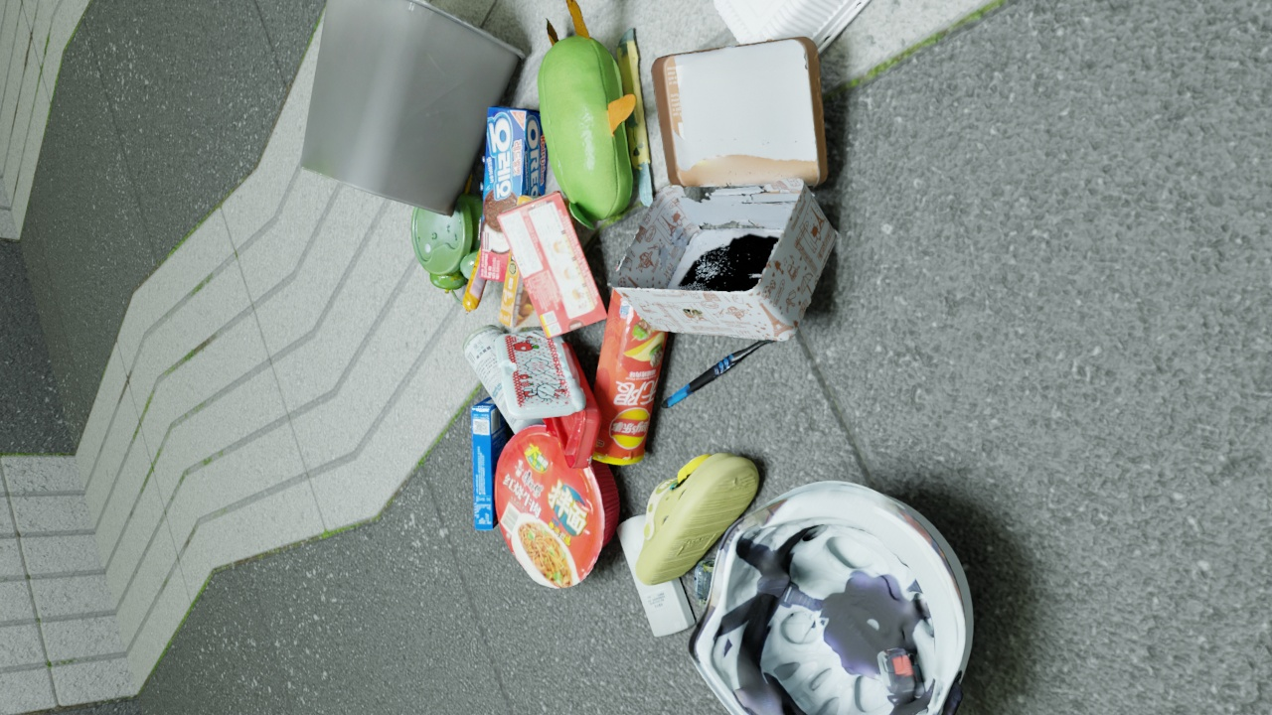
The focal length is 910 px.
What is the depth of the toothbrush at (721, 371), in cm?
94.4
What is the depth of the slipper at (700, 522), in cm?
94.9
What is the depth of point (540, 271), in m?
1.06
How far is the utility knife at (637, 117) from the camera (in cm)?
99.1
